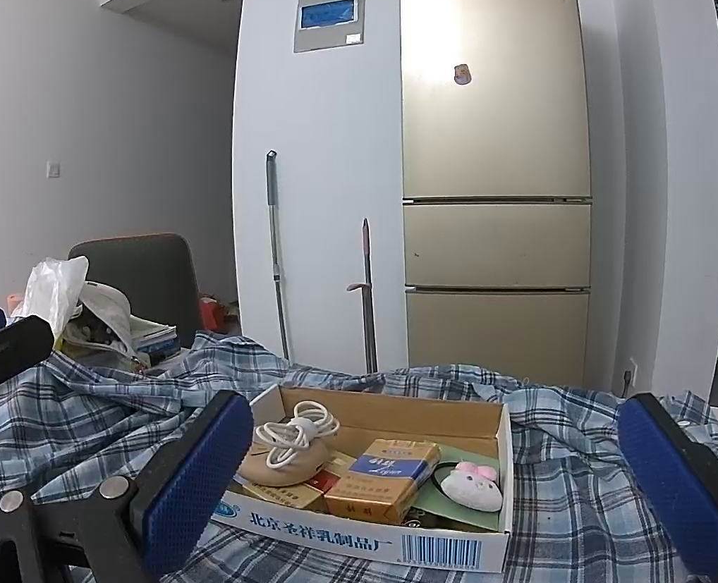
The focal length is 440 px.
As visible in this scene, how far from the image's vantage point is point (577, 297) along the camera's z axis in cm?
107.8

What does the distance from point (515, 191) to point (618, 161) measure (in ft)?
2.291

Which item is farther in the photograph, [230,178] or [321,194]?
[230,178]

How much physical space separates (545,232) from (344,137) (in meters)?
0.981

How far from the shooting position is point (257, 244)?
1.945 metres

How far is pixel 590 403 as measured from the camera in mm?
377

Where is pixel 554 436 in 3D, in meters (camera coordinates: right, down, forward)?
(0.181, 0.142, 0.367)

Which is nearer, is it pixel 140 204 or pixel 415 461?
pixel 415 461

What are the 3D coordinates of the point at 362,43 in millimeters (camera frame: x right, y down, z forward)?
(-21, -1035, 1612)

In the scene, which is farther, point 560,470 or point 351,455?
point 351,455

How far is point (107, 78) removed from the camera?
2329 millimetres

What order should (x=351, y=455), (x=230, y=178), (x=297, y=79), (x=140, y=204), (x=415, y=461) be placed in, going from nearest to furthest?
(x=415, y=461)
(x=351, y=455)
(x=297, y=79)
(x=140, y=204)
(x=230, y=178)

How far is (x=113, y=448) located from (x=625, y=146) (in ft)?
5.792

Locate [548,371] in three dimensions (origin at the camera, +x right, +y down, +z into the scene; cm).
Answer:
(53.5, 23.8, 114.5)

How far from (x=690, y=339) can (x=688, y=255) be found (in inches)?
10.66

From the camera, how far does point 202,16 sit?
8.675 feet

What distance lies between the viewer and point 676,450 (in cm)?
6.9

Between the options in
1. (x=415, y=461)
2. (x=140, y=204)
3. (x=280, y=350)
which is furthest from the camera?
(x=140, y=204)

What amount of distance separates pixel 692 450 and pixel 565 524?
9.79 inches

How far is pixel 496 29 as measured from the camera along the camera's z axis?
0.997 metres

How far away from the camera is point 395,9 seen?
1.537 meters

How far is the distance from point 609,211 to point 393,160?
2.901 ft

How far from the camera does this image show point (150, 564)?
2.49 inches
